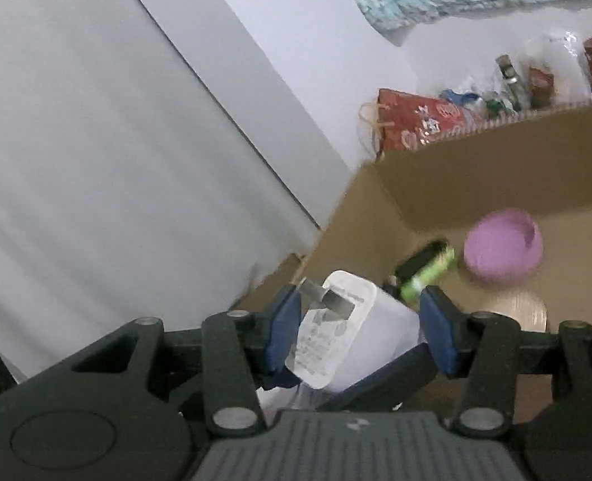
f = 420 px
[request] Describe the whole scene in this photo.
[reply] A black gripper with blue pads on its fingers is in front of a brown cardboard box, with a white object between its fingers. Inside the box are a round pinkish-purple item and a green and black object. Behind it are a pale wall, a grey-white surface on the left, and a red bag among other clutter.
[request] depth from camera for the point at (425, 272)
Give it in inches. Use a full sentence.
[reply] From the lens, the point at (425, 272) is about 16.1 inches away.
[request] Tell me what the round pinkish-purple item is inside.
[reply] A brown cardboard box
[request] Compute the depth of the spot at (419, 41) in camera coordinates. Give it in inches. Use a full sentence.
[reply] The range from the camera to the spot at (419, 41) is 53.7 inches.
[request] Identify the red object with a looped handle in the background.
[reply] It looks like a red bag with a printed pattern.
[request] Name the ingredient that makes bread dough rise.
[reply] Yeast
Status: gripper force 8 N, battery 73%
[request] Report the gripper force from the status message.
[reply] The gripper force is 8 N.
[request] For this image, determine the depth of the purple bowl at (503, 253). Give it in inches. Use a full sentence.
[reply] Along the camera's viewing axis, the purple bowl at (503, 253) is 14.6 inches out.
